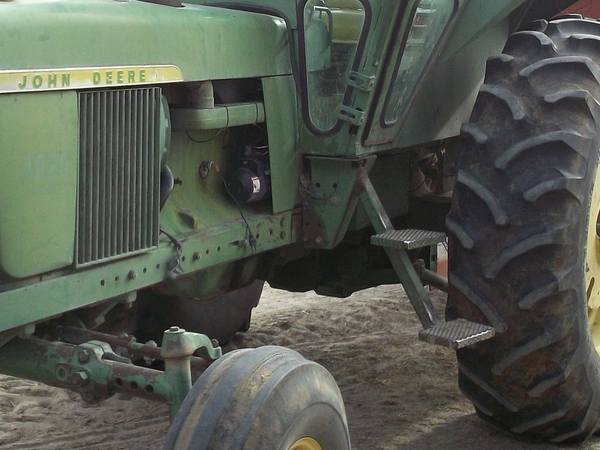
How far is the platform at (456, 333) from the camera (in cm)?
513.6
